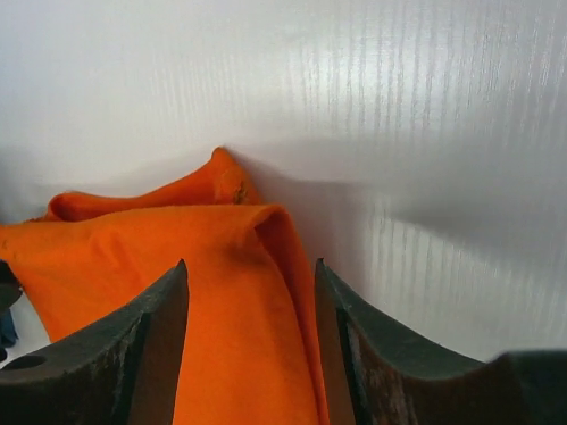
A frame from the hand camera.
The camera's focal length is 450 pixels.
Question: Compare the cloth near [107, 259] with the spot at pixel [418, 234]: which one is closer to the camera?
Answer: The spot at pixel [418, 234]

